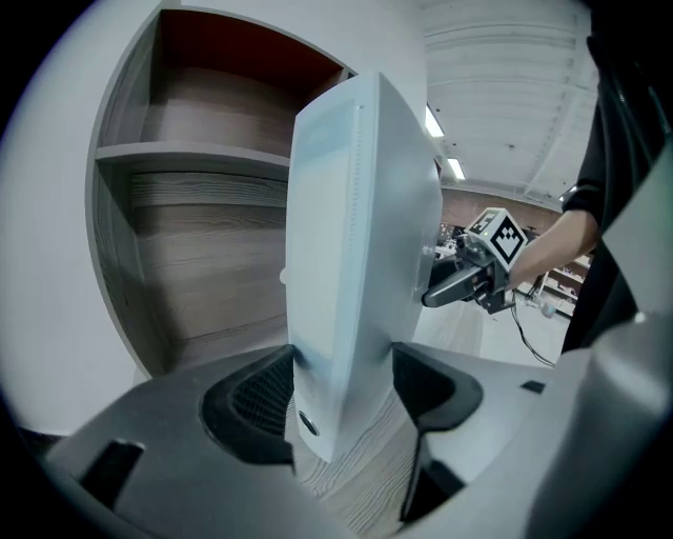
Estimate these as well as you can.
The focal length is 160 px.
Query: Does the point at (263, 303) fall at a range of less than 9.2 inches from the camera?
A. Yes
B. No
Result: B.
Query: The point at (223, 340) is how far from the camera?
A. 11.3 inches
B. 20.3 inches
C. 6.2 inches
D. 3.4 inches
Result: A.
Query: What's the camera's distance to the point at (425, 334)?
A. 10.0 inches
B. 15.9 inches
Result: B.
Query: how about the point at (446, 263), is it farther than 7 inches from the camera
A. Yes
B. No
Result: A.
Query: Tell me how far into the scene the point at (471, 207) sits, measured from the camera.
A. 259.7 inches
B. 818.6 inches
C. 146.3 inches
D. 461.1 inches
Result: C.
